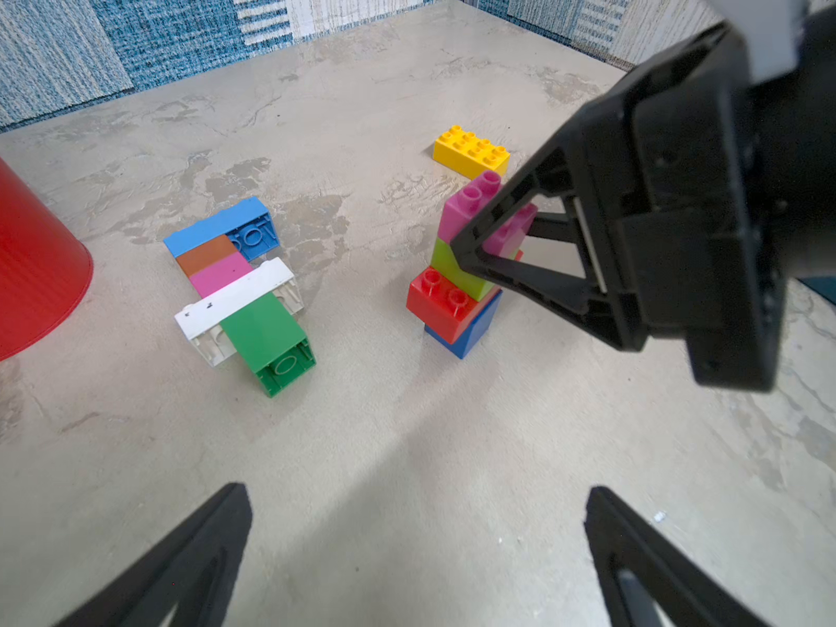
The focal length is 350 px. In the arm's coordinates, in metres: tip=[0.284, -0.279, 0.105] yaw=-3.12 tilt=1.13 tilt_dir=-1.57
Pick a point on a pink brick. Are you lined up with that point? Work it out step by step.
Pink brick: at (209, 279)
Where the gripper would land if lowered vertically: (412, 541)
Gap right in the picture ≈ -0.119 m
Gap up in the picture ≈ 0.116 m
Picture right, in the arm's axes = (cos(yaw), sin(yaw)) = (cos(-3.12), sin(-3.12)) = (-1.000, -0.022)
Picture up, in the arm's axes = (-sin(yaw), cos(yaw)) = (0.022, -1.000)
Move = gap right * picture right + gap up * picture up = -0.119 * (-1.000, -0.022) + 0.116 * (0.022, -1.000) = (0.122, -0.113) m
Target = tip + move = (0.284, -0.279) + (0.122, -0.113) = (0.406, -0.392) m
Length of the move = sqrt(0.122^2 + (-0.113)^2) = 0.166 m
Lined up (within 0.02 m)? 0.166 >= 0.02, so no
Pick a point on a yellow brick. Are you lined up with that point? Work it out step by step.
Yellow brick: at (467, 153)
Where the gripper would land if lowered vertically: (412, 541)
Gap right in the picture ≈ 0.044 m
Gap up in the picture ≈ 0.276 m
Picture right, in the arm's axes = (cos(yaw), sin(yaw)) = (cos(-3.12), sin(-3.12)) = (-1.000, -0.022)
Picture up, in the arm's axes = (-sin(yaw), cos(yaw)) = (0.022, -1.000)
Move = gap right * picture right + gap up * picture up = 0.044 * (-1.000, -0.022) + 0.276 * (0.022, -1.000) = (-0.038, -0.277) m
Target = tip + move = (0.284, -0.279) + (-0.038, -0.277) = (0.246, -0.556) m
Length of the move = sqrt((-0.038)^2 + (-0.277)^2) = 0.280 m
Lined up (within 0.02 m)? 0.280 >= 0.02, so no
